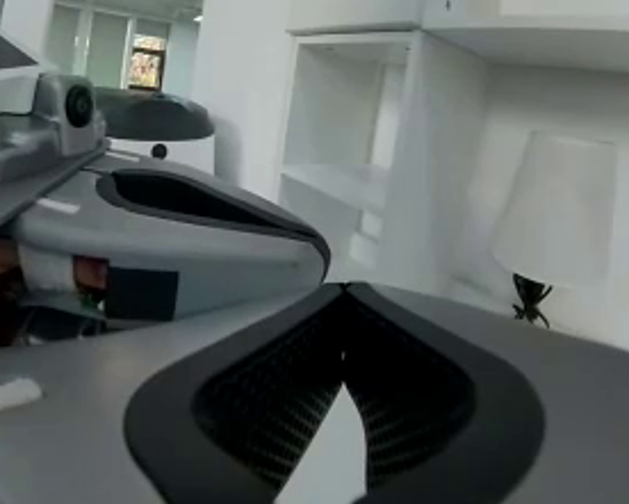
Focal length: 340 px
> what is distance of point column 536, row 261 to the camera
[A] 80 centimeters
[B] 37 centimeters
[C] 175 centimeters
B
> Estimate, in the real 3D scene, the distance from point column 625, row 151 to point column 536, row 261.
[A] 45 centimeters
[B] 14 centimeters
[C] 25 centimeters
C
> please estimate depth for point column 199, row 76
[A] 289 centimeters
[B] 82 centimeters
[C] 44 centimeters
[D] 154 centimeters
D
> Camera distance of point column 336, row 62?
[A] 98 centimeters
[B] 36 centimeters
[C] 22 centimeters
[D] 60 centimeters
D
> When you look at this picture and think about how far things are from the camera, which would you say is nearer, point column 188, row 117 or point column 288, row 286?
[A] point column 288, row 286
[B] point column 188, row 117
A
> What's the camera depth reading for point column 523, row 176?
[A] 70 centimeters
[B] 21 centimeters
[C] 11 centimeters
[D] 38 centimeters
D
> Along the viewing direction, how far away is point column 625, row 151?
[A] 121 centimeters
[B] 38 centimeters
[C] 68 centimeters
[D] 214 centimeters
B
